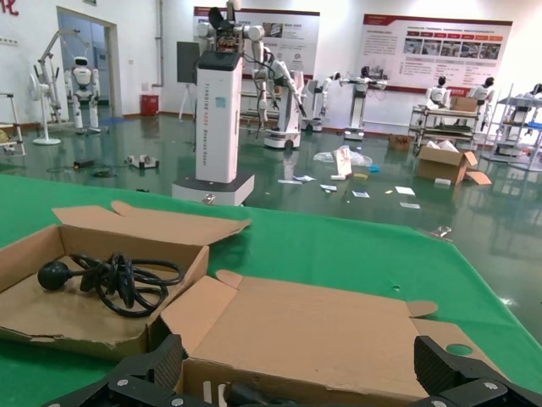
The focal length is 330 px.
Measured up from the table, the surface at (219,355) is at 5.1 cm.
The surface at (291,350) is 4.3 cm above the table.
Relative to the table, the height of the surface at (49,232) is 4.7 cm.
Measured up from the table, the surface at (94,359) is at 0.0 cm.
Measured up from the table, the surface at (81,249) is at 1.6 cm.
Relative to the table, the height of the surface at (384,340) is 2.7 cm.
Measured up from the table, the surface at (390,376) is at 4.1 cm.
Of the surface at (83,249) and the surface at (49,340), the surface at (49,340) is higher.
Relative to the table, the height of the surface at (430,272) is 0.0 cm.
